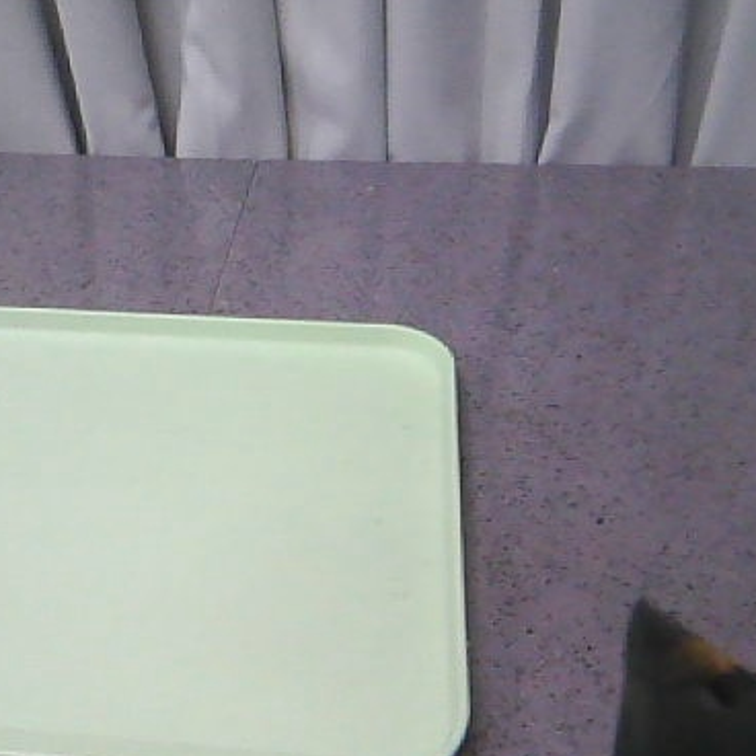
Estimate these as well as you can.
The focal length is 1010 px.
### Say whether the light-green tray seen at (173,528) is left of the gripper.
Yes

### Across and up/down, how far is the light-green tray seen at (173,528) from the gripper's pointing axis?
Left 1.7 inches; down 4.3 inches

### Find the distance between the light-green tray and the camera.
16.1 inches

